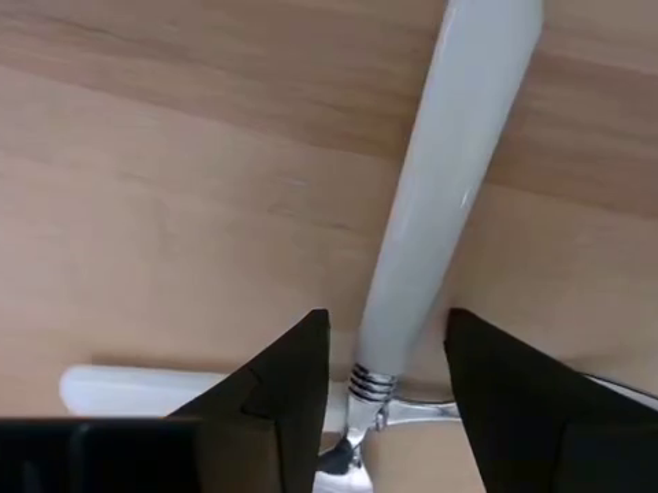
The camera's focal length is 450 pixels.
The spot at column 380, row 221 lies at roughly 9.9 centimetres from the camera.
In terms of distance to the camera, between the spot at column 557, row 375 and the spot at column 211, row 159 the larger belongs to the spot at column 211, row 159.
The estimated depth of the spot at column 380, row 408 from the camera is 10.5 centimetres.
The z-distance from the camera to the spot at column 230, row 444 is 4.0 centimetres.
